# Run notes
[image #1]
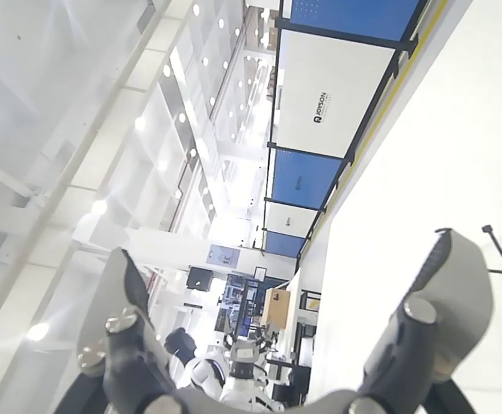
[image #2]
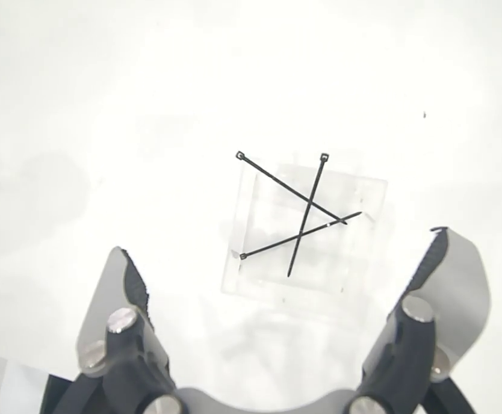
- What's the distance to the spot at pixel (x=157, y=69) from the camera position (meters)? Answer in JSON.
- {"result_m": 0.23}
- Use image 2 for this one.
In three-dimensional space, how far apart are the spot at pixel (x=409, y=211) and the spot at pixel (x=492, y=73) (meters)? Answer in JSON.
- {"result_m": 0.11}
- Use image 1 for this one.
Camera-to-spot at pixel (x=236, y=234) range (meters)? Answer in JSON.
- {"result_m": 6.46}
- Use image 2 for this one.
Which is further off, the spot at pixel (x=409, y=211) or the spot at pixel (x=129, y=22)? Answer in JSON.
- {"result": "spot at pixel (x=129, y=22)"}
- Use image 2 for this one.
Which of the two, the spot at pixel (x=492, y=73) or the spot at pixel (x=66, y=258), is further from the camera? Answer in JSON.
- {"result": "spot at pixel (x=66, y=258)"}
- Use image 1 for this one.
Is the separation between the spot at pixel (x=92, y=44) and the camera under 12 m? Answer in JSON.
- {"result": true}
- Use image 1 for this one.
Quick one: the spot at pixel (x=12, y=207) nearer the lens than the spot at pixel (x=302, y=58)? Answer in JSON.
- {"result": false}
